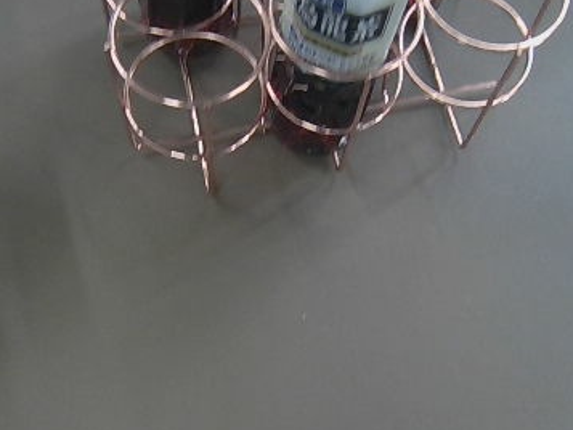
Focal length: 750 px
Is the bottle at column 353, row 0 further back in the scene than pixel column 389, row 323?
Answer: nope
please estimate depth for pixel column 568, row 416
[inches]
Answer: 17.0 in
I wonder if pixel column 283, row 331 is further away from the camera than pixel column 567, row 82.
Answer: nope
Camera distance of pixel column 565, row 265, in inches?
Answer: 18.3 in
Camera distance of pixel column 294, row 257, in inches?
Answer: 17.9 in
